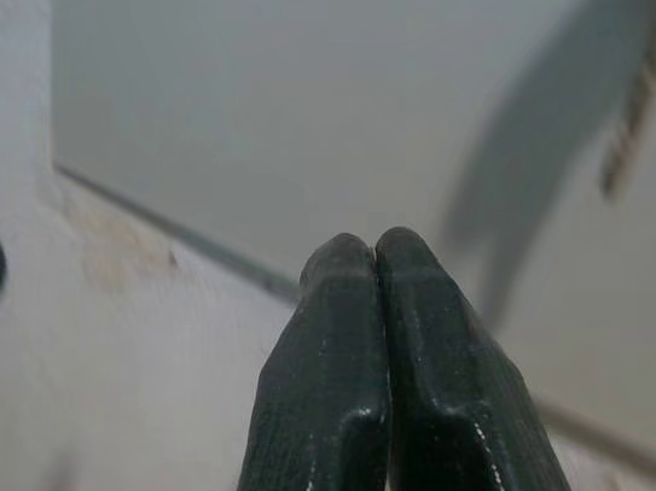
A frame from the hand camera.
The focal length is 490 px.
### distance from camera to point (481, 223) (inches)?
Somewhere near 5.0 in.

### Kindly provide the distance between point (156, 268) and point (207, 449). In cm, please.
About 8.1 cm apart.

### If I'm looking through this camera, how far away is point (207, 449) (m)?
About 0.211 m from the camera.

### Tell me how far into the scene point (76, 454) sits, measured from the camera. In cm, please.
27.7 cm, roughly.

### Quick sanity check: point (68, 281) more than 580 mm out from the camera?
nope

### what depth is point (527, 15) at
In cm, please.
That's 10.8 cm.

